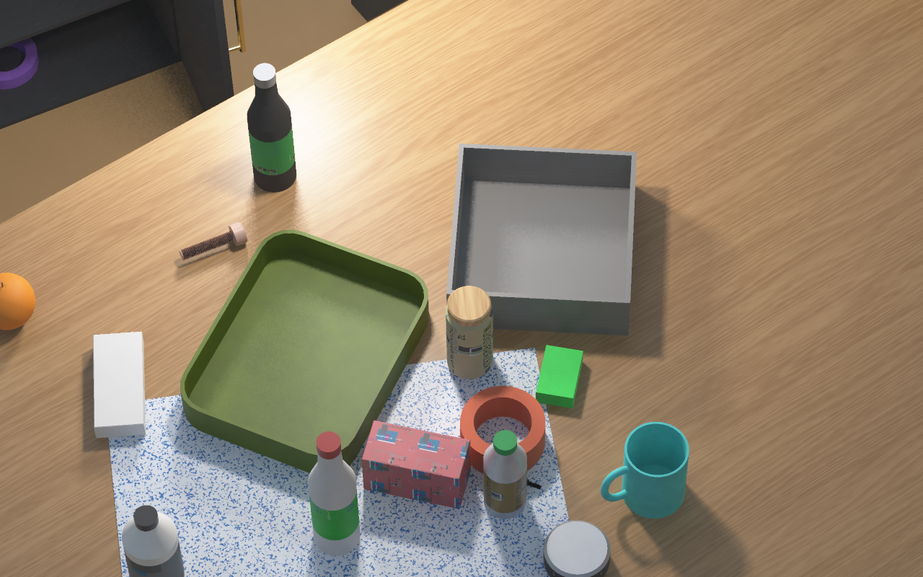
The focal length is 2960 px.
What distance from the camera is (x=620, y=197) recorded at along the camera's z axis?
13.488 ft

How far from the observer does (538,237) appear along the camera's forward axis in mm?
4075

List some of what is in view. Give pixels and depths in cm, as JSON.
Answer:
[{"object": "bottle", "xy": [270, 133], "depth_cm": 401.6}]

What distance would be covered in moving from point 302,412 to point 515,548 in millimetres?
347

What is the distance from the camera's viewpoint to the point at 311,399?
392.8 cm

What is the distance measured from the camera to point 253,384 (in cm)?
394.3

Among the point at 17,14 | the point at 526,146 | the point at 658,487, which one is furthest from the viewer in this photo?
the point at 17,14

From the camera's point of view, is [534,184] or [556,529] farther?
[534,184]

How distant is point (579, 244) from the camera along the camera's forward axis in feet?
13.343

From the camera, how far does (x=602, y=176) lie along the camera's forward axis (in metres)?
4.102

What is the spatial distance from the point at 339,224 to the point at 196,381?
0.319 m

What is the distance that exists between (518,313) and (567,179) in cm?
25.1

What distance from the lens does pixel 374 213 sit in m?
4.104

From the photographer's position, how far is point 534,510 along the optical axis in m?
3.833

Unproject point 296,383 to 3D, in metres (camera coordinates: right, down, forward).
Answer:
(-0.219, 0.126, 3.943)

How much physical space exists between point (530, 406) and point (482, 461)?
0.097 m

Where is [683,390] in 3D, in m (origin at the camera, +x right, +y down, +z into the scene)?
(0.294, 0.135, 3.936)

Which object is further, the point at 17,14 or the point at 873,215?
the point at 17,14
